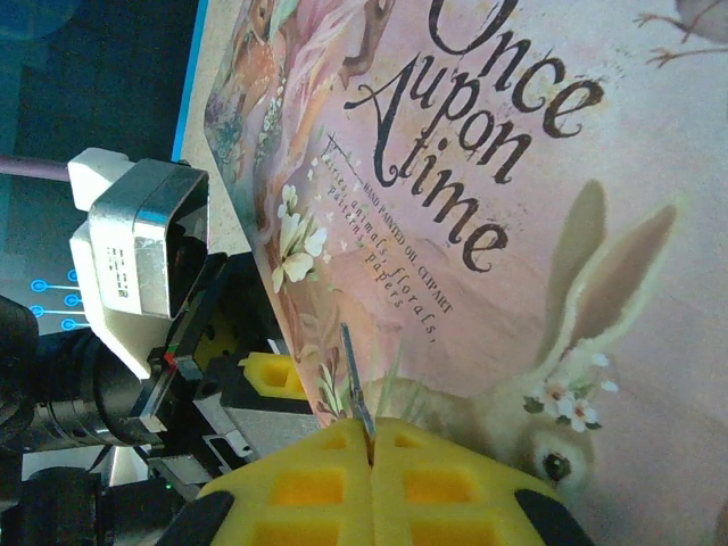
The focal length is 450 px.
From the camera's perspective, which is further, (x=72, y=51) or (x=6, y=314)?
(x=72, y=51)

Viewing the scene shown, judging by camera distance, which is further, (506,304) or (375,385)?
(375,385)

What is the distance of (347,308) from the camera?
0.408 feet

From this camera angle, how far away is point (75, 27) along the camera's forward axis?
20.85 inches

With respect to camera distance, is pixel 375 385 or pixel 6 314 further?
pixel 6 314

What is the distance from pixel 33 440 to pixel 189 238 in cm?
13.3

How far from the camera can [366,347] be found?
0.382 feet

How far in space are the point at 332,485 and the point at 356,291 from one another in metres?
0.059

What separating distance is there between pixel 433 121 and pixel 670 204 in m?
0.056

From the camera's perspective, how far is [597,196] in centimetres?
7.4

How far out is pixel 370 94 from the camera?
12.5cm

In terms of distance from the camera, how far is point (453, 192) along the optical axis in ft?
0.322

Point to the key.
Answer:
(352, 370)

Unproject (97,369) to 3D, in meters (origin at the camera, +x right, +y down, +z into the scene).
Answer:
(-0.115, 0.039, 0.189)

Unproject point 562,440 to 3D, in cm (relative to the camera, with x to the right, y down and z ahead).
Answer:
(3.4, 2.8, 7.5)

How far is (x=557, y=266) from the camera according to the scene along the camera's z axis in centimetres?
7.9

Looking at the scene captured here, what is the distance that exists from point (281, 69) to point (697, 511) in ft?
0.576

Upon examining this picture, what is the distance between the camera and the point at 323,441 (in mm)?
80
